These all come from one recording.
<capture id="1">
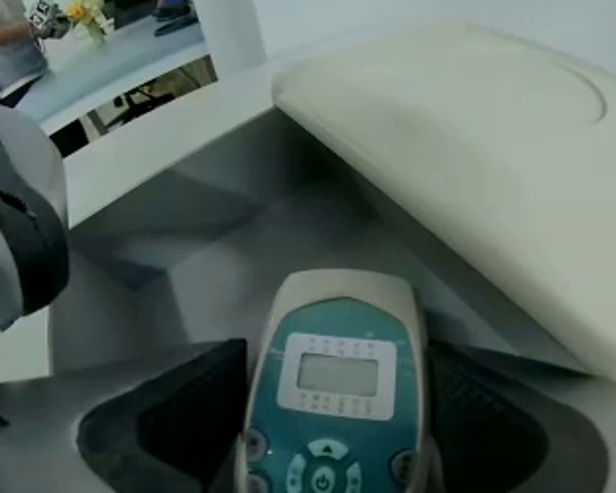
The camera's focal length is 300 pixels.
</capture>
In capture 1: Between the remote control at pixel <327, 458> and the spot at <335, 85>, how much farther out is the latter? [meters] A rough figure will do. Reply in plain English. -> Approximately 0.04 metres.
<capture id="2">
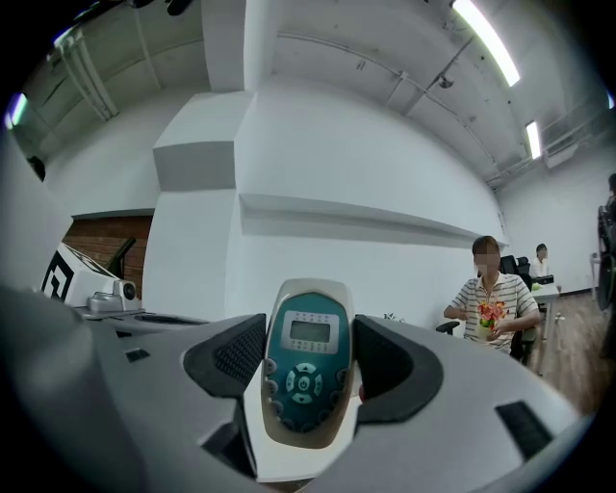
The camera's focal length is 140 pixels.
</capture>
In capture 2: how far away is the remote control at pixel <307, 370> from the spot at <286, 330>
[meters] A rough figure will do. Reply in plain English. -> About 0.03 metres apart.
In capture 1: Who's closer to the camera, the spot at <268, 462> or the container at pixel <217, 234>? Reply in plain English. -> The spot at <268, 462> is the nearer one.
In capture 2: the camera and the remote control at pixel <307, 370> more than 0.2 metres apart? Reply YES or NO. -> NO
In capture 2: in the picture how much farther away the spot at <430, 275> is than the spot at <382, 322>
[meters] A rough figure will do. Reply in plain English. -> Around 0.90 metres, I think.
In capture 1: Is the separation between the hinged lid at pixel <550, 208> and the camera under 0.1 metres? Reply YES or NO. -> YES
